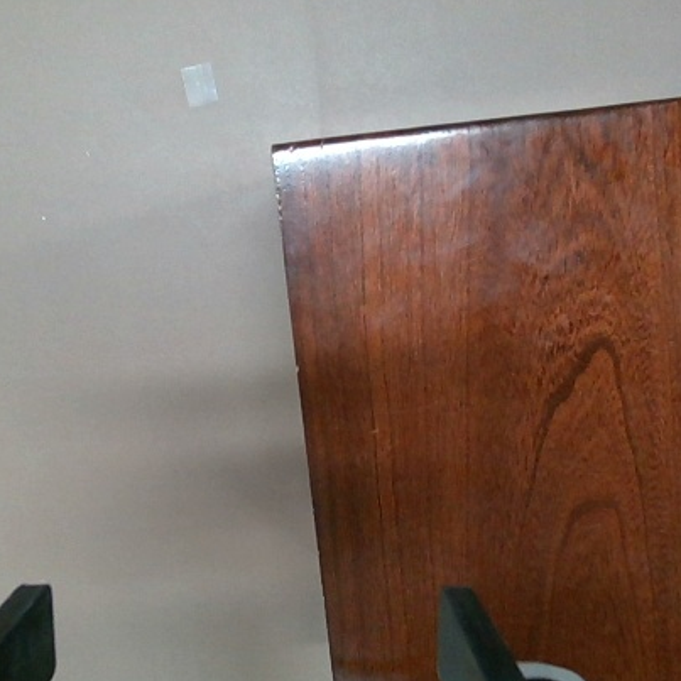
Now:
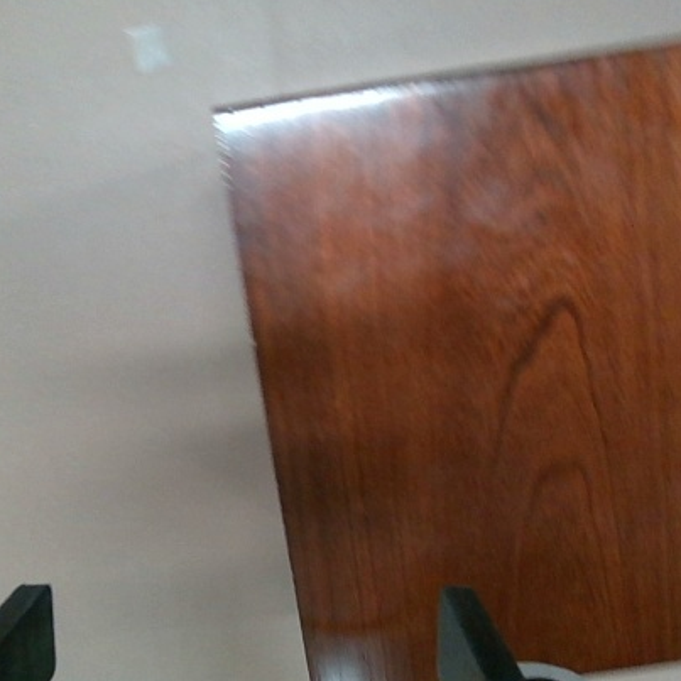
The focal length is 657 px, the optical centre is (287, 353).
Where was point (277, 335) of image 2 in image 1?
[320, 362]
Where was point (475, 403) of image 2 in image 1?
[511, 436]
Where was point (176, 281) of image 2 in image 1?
[214, 308]
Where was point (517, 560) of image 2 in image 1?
[549, 596]
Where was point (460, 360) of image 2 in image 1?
[498, 394]
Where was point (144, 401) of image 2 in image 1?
[177, 424]
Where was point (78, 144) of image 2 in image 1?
[127, 173]
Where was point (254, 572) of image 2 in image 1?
[277, 599]
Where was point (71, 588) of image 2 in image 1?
[95, 607]
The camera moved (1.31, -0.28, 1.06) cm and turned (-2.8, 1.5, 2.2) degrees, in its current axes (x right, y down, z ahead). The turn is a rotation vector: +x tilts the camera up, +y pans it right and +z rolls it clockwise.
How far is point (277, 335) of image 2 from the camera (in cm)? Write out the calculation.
Same point in image 1: (320, 362)
Lens distortion: small
Corrected for the turn = (320, 362) rotated by (2.8, -1.5, -2.2) degrees = (302, 329)
Parallax in x = 302 - 277 = 25 px
Pixels from centre = 302 - 287 = 15 px
Depth = (focal length · move right - pixels from centre · move ahead) / parallax = (657 · 1.31 - 15 · 1.06) / 25 = (860.67 - 15.9) / 25 = 844.77 / 25 = 33.8 cm
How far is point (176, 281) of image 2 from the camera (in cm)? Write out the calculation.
Same point in image 1: (214, 308)
Lens distortion: small
Corrected for the turn = (214, 308) rotated by (2.8, -1.5, -2.2) degrees = (194, 279)
Parallax in x = 194 - 176 = 18 px
Pixels from centre = 194 - 287 = -93 px
Depth = (focal length · move right - pixels from centre · move ahead) / parallax = (657 · 1.31 - (-93) · 1.06) / 18 = (860.67 - (-98.58)) / 18 = 959.25 / 18 = 53.3 cm
